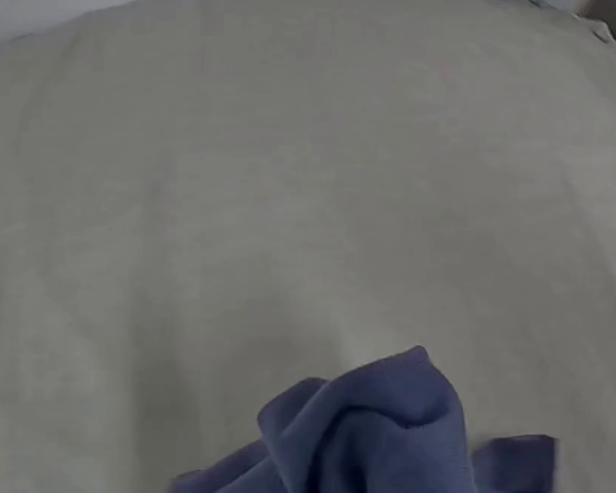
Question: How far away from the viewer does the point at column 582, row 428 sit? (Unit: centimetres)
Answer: Approx. 22.0 centimetres

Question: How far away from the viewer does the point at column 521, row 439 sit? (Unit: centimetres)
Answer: Approx. 21.5 centimetres

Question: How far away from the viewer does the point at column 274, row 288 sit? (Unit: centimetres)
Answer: Approx. 28.8 centimetres

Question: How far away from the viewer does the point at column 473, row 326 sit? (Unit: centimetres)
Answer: Approx. 27.1 centimetres

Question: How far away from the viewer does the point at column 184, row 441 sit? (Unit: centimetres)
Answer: Approx. 22.2 centimetres

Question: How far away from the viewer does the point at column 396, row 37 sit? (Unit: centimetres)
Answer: Approx. 58.2 centimetres

